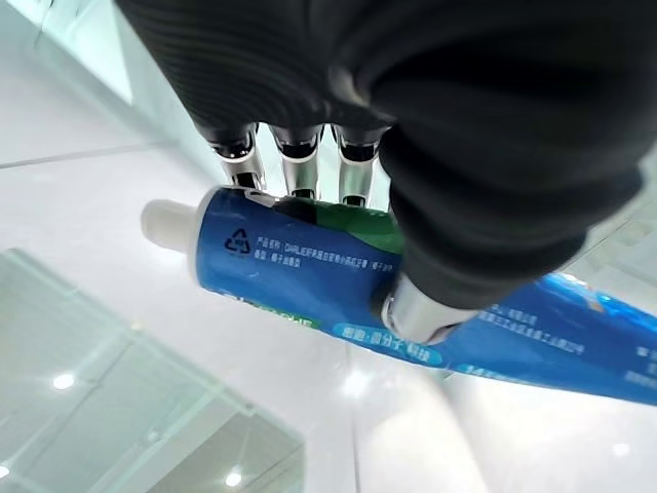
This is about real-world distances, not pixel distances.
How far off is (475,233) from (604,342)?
0.247ft

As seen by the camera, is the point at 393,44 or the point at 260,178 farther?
the point at 260,178

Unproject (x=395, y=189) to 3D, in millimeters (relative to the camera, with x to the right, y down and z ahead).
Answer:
(12, -16, 65)

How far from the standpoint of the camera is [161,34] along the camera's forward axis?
0.062 metres

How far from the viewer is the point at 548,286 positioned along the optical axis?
0.328ft

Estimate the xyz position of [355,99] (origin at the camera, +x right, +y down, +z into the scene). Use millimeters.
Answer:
(4, -33, 64)

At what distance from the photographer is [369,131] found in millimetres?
108

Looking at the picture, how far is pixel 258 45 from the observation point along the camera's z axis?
0.199 ft

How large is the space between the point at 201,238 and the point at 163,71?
0.053 meters

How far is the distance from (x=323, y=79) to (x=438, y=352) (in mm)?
92

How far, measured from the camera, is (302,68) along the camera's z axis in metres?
0.064

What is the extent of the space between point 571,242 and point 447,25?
4.6cm

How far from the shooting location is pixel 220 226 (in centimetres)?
11.3

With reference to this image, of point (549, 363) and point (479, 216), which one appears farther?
point (549, 363)

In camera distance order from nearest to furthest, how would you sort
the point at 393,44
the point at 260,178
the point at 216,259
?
the point at 393,44, the point at 216,259, the point at 260,178

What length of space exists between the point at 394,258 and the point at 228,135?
0.220ft

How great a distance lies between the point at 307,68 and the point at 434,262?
0.047 metres

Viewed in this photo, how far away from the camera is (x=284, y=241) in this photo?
10.9 centimetres

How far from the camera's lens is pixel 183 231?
123 millimetres

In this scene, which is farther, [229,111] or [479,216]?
[229,111]

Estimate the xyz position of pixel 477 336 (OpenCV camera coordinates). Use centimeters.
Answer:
(4.7, 2.3, 10.5)

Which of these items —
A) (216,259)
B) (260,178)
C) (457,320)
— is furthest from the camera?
(260,178)

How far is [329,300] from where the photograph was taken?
108 mm
